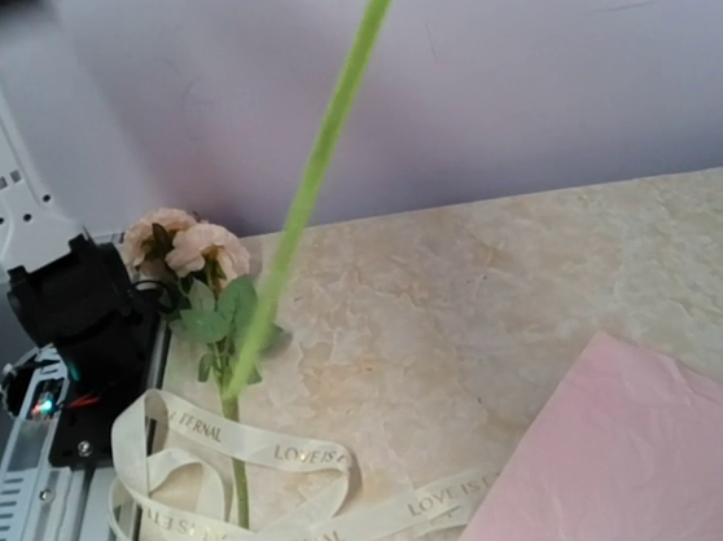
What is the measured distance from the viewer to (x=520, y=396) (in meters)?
0.48

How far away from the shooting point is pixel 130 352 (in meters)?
0.53

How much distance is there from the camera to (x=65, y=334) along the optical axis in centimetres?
47.1

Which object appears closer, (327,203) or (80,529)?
(80,529)

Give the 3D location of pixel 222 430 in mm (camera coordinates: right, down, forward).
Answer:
(-106, 121, 489)

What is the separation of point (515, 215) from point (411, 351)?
20.6 centimetres

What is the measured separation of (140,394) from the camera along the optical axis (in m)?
0.52

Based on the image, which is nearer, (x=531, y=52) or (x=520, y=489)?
(x=520, y=489)

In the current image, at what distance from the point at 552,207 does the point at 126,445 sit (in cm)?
45.8

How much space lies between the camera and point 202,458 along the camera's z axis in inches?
18.67

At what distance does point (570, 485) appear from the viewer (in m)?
0.41

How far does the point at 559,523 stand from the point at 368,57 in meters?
0.45

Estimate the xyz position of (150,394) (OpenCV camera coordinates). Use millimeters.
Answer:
(-168, 98, 509)

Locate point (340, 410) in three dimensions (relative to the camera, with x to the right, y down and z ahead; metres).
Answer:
(-0.016, 0.107, 0.495)

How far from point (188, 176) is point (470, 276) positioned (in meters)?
0.32

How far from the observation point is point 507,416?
1.540 ft

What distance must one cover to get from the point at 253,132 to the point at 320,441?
33.6 cm

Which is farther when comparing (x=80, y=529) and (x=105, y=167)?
(x=105, y=167)

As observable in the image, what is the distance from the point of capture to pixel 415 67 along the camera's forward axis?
63.2 cm

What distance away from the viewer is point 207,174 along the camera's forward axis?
687 mm

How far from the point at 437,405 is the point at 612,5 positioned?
42.6 centimetres
